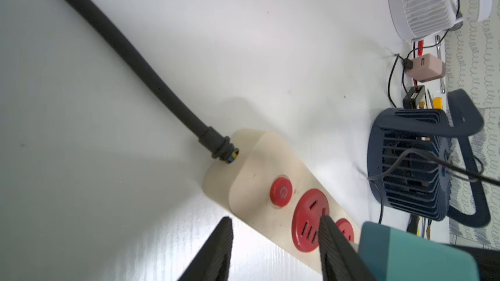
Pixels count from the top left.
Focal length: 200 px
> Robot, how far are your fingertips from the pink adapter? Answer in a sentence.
Distance from the claw tips to the pink adapter is estimated at 35.7 cm.
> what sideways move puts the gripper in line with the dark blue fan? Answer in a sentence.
The sideways correction needed to align the end effector with the dark blue fan is 16.0 cm to the right.
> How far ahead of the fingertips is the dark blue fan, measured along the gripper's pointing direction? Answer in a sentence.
Looking down the gripper's axis, the fingertips are behind the dark blue fan by 10.6 cm.
